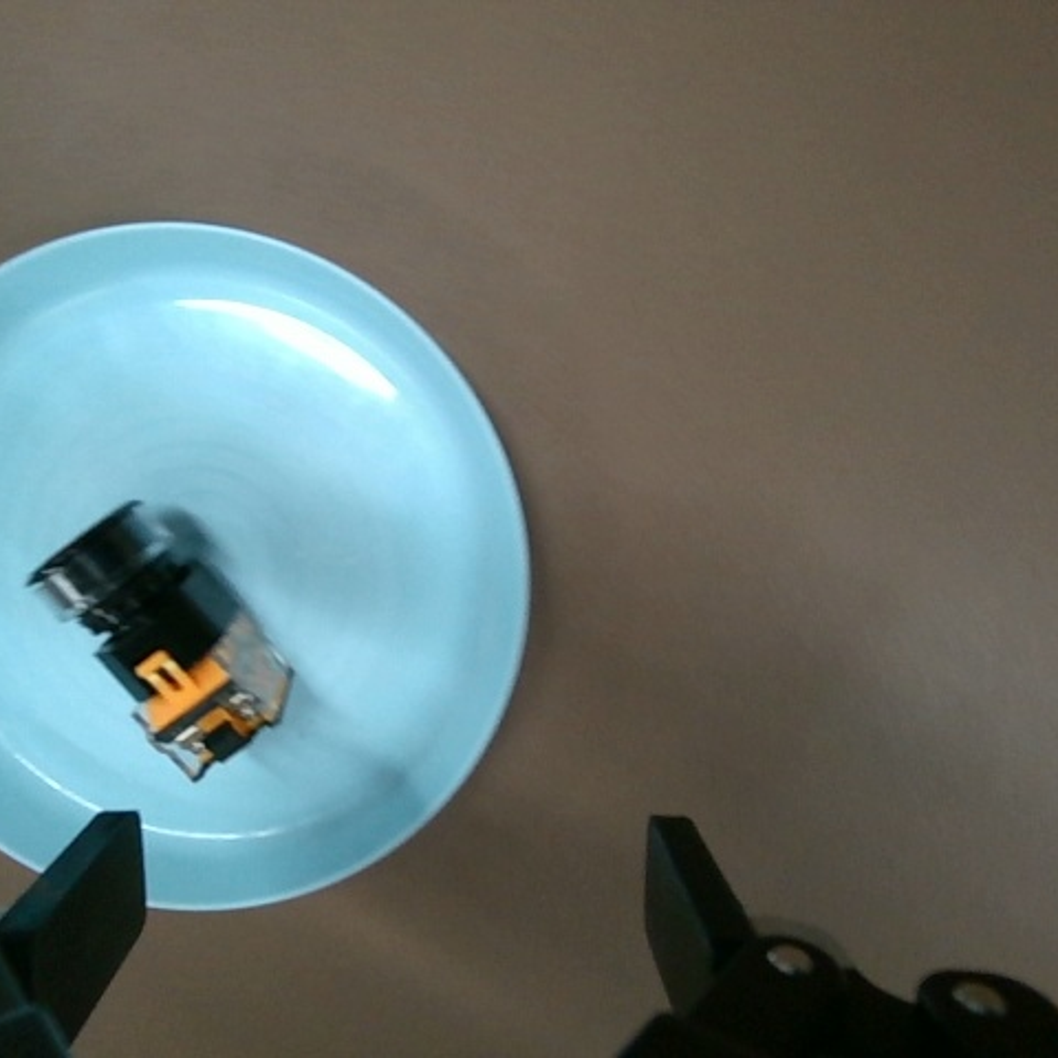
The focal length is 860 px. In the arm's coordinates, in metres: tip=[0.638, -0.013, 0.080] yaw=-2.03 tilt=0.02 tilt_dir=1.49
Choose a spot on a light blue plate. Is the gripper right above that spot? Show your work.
Light blue plate: pixel (208, 373)
Spot straight below the gripper: (416, 732)
Offset right in the image ≈ -0.057 m
Offset up in the image ≈ 0.101 m
Image right, in the arm's axes = (cos(yaw), sin(yaw)) = (cos(-2.03), sin(-2.03)) = (-0.443, -0.896)
Image up, in the arm's axes = (-sin(yaw), cos(yaw)) = (0.896, -0.443)
Move = offset right × image right + offset up × image up = -0.057 × (-0.443, -0.896) + 0.101 × (0.896, -0.443) = (0.116, 0.006) m
Goal = tip + move = (0.638, -0.013) + (0.116, 0.006) = (0.754, -0.007) m
Length of the move = √(0.116² + 0.006²) = 0.116 m
Lined up (within 0.02 m)? 0.116 ≥ 0.02, so no
